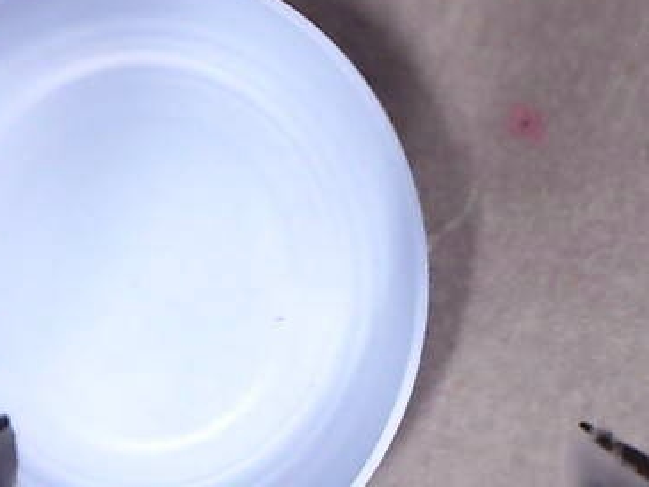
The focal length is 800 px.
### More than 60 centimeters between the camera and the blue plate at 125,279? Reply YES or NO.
NO.

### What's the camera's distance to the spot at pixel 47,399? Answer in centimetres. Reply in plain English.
About 27.7 centimeters.

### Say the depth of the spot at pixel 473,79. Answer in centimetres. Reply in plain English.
25.2 centimeters, roughly.

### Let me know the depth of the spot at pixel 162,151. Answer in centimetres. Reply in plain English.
Depth: 27.2 centimeters.

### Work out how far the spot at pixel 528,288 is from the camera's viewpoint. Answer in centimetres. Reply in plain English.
24.6 centimeters or so.

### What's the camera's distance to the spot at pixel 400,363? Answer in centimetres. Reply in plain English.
Around 23.9 centimeters.

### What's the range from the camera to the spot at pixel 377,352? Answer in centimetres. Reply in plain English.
It's about 25.3 centimeters away.

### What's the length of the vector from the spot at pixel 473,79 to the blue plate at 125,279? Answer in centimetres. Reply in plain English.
My estimate is 13.2 centimeters.

